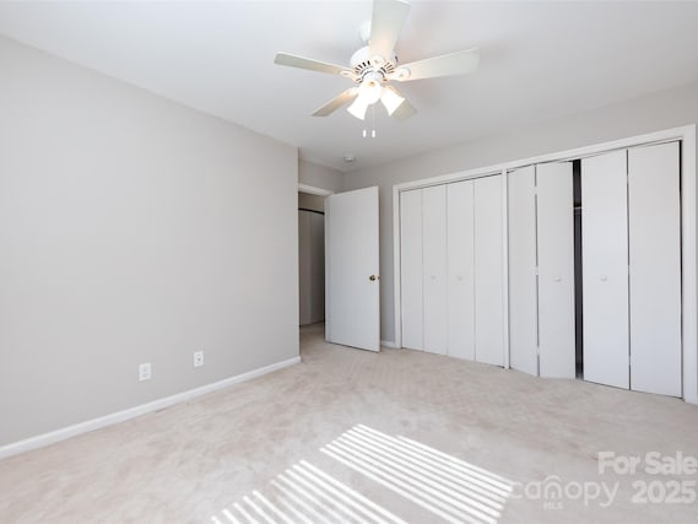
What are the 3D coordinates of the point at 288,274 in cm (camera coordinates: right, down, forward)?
(-64, 13, 339)

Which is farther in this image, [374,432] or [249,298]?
[249,298]

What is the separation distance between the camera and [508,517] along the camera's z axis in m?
1.40

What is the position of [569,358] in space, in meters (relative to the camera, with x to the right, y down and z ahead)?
(2.00, 0.88, 3.06)

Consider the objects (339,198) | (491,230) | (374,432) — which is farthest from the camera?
(339,198)

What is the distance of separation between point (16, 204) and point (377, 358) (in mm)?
3221

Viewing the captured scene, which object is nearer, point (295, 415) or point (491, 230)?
point (295, 415)

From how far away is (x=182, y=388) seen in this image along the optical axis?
2488 millimetres

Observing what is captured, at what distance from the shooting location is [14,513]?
1.32m

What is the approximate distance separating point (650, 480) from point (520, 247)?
201 cm

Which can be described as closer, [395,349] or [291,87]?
[291,87]

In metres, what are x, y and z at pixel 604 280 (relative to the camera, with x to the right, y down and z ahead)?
(2.17, 0.16, 2.88)

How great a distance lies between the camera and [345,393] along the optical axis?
2665mm

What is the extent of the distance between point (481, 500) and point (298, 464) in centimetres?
89

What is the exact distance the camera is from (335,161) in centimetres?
405

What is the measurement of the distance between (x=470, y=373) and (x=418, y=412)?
1.07 metres

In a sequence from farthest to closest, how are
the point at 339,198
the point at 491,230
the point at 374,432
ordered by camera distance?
the point at 339,198 > the point at 491,230 > the point at 374,432

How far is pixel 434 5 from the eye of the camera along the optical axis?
5.40 ft

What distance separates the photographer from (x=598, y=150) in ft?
9.46

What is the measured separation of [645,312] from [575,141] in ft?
5.03

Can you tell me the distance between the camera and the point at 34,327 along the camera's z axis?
180 cm

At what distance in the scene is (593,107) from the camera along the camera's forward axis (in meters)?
2.85

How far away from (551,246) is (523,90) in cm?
141
